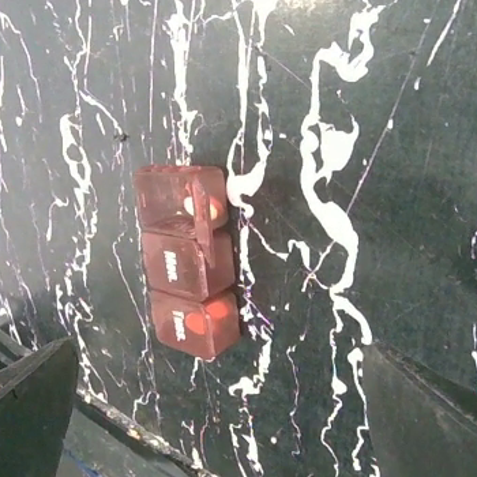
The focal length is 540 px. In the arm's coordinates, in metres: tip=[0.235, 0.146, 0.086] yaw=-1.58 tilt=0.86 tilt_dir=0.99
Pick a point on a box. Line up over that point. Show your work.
Box: at (183, 282)
Where the gripper would land: (358, 272)
Gap right in the picture ~ -0.072 m
Gap up in the picture ~ -0.020 m
Picture right, in the arm's axes = (cos(yaw), sin(yaw)) = (cos(-1.58), sin(-1.58)) = (-0.009, -1.000)
Picture up, in the arm's axes = (-sin(yaw), cos(yaw)) = (1.000, -0.009)
Move = gap right * picture right + gap up * picture up = -0.072 * (-0.009, -1.000) + (-0.020) * (1.000, -0.009) = (-0.019, 0.072) m
New position = tip + move = (0.235, 0.146) + (-0.019, 0.072) = (0.216, 0.218) m
Length of the move = sqrt((-0.019)**2 + 0.072**2) = 0.074 m
Lined up before moving (within 0.02 m)? 0.074 >= 0.02, so no
